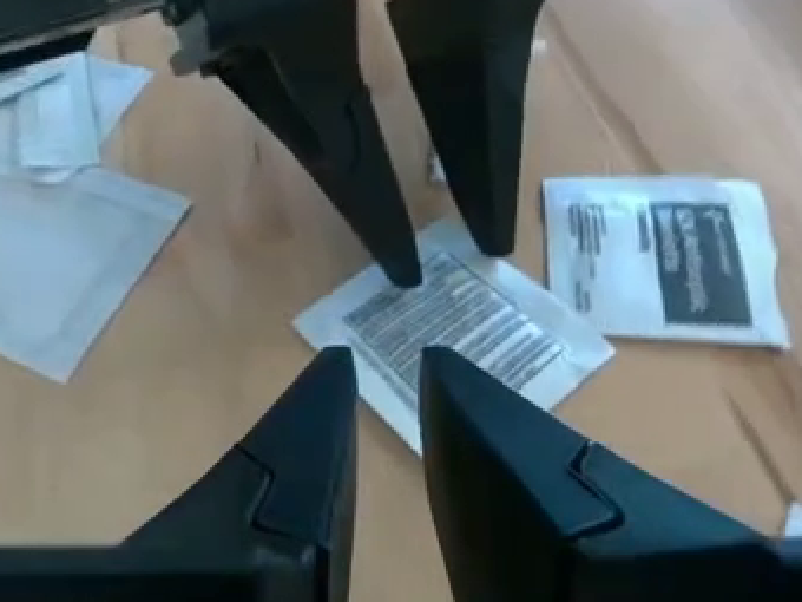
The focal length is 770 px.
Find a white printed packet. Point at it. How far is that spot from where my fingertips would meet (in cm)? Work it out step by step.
Where the fingertips would meet: at (404, 388), depth ≈ 10.9 cm
White printed packet: at (659, 239), depth ≈ 19.6 cm
Ahead = object depth - fingertip depth = 19.6 - 10.9 = 8.7 cm
Right of the fingertips ≈ 7.4 cm
Down from the fingertips ≈ -2.3 cm
Total distance = √(ahead² + right² + down²) = √(8.7² + 7.4² + (-2.3)²) = 11.7 cm
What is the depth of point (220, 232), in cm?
20.5
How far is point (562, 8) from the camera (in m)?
0.256
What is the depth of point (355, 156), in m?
0.172
